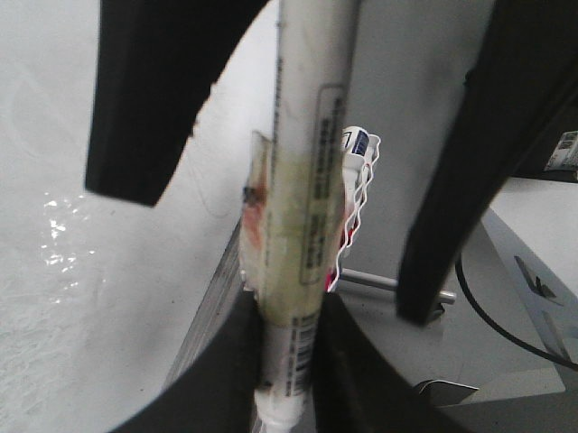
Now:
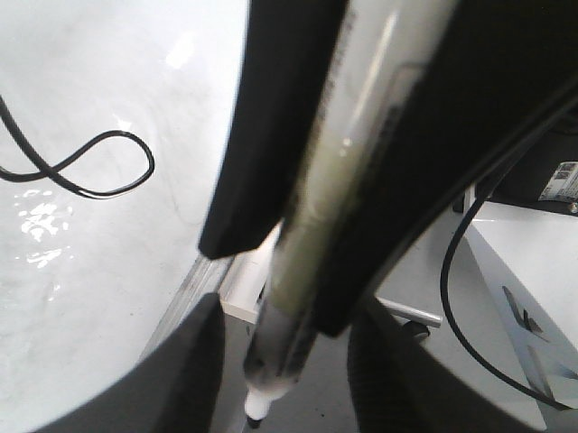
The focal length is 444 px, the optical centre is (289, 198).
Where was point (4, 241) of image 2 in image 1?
[56, 242]
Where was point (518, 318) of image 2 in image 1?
[531, 285]
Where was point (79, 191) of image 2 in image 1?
hidden
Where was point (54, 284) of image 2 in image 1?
[102, 279]
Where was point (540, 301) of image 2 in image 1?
[552, 268]
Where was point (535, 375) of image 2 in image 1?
[551, 339]
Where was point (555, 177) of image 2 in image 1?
[559, 147]
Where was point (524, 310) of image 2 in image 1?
[536, 277]
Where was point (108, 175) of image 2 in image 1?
hidden
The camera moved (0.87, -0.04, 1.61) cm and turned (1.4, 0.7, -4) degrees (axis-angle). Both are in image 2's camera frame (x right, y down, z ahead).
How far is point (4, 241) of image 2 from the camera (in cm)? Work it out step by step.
In image 1: (56, 242)
Lens distortion: small
Without the rotation = (56, 242) rotated by (-1.4, -0.7, 4) degrees = (46, 237)
Parallax in x = 46 − 4 = 42 px
Pixels from centre = 46 − 289 = -243 px
Depth = (focal length × move right − pixels from centre × move ahead) / parallax = (444 × 0.87 − (-243) × 1.61) / 42 = (386.28 − (-391.23)) / 42 = 777.51 / 42 = 18.5 cm
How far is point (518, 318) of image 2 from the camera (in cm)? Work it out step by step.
In image 1: (531, 285)
Lens distortion: small
Without the rotation = (531, 285) rotated by (-1.4, -0.7, 4) degrees = (518, 312)
Parallax in y = 312 − 318 = -6 px, too small to triangulate
Estimated depth ≈ 42.3 cm
